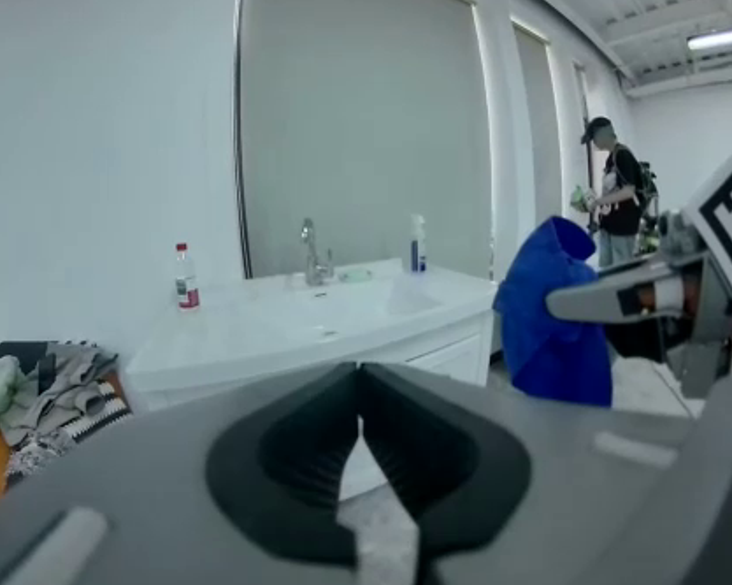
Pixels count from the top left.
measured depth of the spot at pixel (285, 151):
0.985 metres
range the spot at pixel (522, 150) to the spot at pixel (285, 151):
1.423 metres
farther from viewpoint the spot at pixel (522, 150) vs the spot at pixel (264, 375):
the spot at pixel (522, 150)
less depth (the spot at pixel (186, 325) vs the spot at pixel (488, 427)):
the spot at pixel (488, 427)
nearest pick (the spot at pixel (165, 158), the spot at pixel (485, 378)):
the spot at pixel (165, 158)
